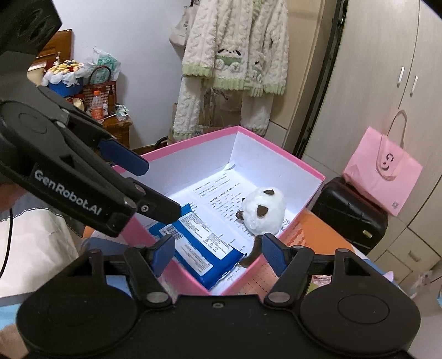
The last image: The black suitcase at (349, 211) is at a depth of 72.7 cm.
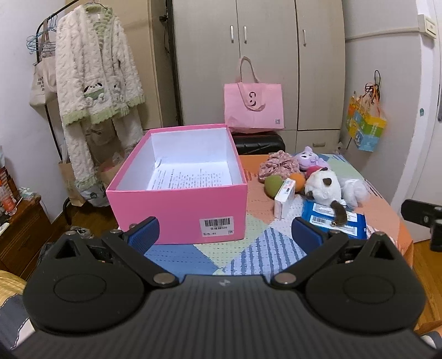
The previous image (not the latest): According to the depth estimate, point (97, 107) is 86.0 cm from the camera.
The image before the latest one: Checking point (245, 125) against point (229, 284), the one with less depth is point (229, 284).
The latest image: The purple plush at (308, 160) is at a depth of 49.5 cm.
